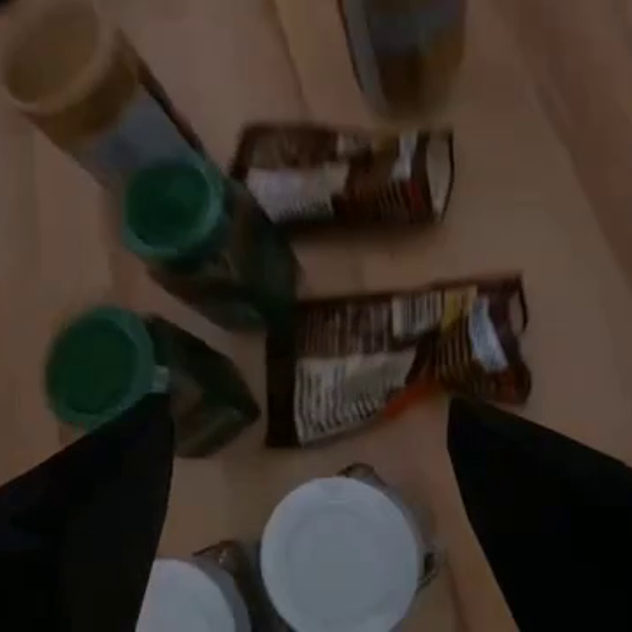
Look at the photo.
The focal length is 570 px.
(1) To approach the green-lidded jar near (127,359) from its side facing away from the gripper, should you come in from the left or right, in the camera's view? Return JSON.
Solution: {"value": "left"}
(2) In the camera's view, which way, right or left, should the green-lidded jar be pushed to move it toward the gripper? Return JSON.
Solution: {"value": "right"}
